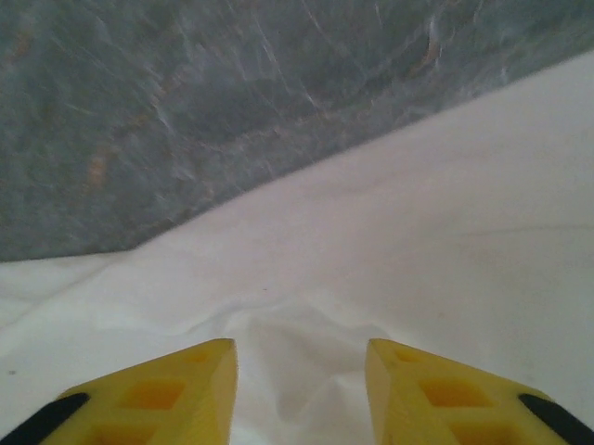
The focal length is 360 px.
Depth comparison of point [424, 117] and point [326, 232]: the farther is point [326, 232].
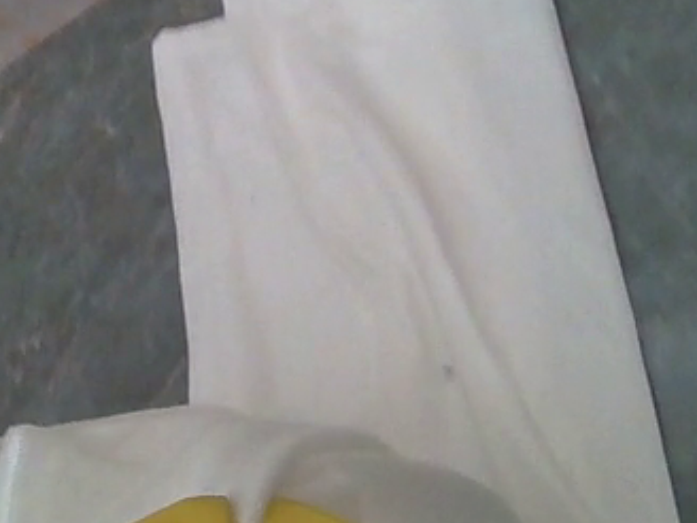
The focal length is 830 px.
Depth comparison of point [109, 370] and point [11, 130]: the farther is point [11, 130].
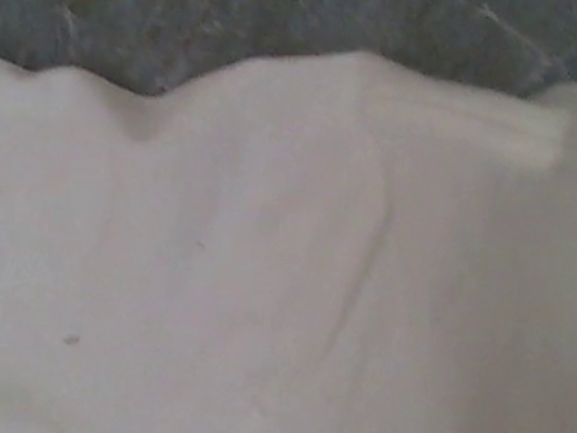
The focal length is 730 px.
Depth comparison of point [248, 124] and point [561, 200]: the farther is point [248, 124].
